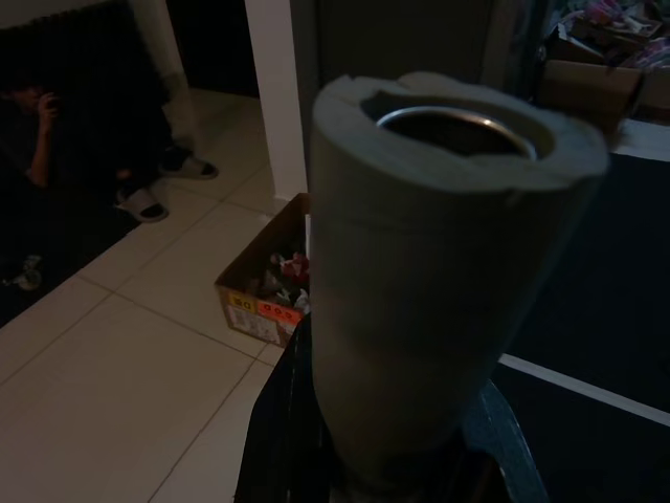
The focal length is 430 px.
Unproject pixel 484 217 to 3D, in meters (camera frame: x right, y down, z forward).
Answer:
(0.016, -0.004, 0.047)

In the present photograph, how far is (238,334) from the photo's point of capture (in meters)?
0.86

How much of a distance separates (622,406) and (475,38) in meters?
0.62

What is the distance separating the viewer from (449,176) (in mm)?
48

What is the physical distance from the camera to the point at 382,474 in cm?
6.5

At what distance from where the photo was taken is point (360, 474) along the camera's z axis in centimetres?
6.5

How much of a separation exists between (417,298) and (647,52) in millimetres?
1452

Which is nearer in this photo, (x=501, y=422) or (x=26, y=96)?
(x=501, y=422)

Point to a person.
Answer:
(41,116)

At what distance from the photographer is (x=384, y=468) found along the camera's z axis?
6.4cm

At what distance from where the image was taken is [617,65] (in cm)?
113.9

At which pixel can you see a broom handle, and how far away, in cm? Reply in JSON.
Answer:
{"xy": [450, 263], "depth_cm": 5.0}

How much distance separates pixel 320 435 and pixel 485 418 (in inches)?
1.03

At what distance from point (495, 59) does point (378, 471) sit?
30.04 inches

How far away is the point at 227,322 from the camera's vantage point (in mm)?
847

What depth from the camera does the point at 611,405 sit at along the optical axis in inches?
25.79

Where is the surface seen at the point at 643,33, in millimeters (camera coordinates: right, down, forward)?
(821, -583, 1147)

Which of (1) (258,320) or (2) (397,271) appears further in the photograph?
(1) (258,320)
